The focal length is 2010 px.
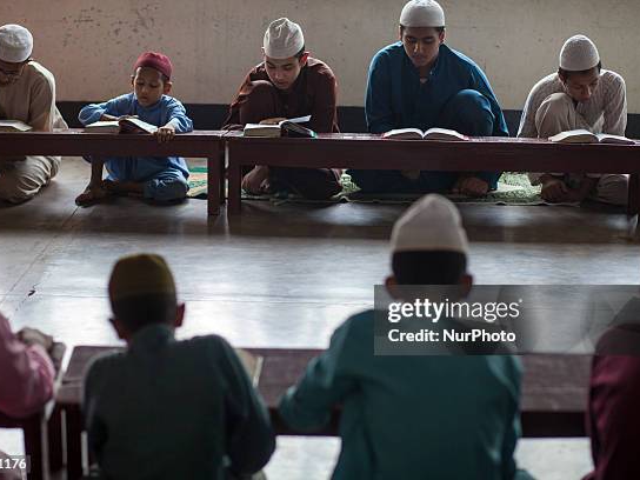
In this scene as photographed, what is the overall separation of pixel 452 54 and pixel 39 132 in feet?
8.49

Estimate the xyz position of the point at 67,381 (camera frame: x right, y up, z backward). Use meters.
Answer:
(-0.56, -0.32, -4.46)

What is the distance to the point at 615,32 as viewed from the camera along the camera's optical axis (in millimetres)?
15998

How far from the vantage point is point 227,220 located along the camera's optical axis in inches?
417

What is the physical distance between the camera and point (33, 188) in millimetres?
11557

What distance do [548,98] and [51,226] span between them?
303 cm

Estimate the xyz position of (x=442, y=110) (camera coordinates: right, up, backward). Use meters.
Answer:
(0.72, 0.76, -11.71)

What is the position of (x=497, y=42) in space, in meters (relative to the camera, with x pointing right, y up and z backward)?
(1.41, 1.57, -15.96)

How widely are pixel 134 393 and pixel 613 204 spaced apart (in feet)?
26.0

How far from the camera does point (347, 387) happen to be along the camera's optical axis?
3912 mm

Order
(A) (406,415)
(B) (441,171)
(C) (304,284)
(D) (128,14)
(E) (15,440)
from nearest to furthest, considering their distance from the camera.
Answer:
(A) (406,415)
(E) (15,440)
(C) (304,284)
(B) (441,171)
(D) (128,14)

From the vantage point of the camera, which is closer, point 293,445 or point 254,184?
point 293,445

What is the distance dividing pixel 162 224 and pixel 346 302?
104 inches

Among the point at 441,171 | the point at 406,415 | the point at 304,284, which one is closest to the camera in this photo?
the point at 406,415

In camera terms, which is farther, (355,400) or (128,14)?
(128,14)

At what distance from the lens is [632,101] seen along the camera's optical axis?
639 inches

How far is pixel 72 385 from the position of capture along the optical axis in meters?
4.43

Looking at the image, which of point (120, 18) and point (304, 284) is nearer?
point (304, 284)

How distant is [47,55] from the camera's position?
636 inches

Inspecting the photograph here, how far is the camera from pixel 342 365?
3848mm

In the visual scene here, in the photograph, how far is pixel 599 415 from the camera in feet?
13.2

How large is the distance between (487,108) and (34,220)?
272 centimetres

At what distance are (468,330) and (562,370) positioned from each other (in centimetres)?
68
